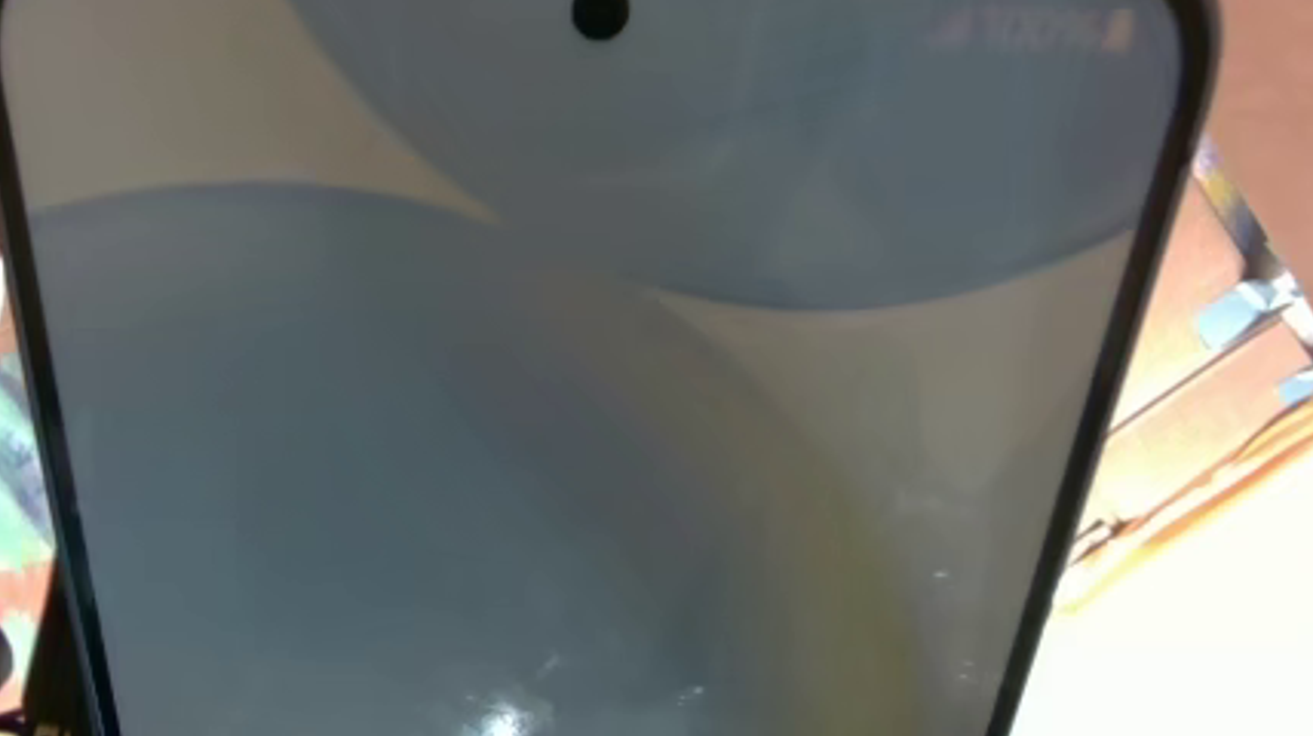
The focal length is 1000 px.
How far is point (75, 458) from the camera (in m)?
0.07
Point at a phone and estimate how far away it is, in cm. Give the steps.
Location: (578, 283)
Opposite edges: (56, 512), (1078, 512)
Size in pixels = 1078 - 56 = 1022 px
Real size ≈ 7.6 cm
Depth = focal length · real size / size in pixels = 1000 · 7.6 / 1022 = 7.4 cm
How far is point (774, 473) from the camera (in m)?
0.07
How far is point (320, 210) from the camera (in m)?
0.07
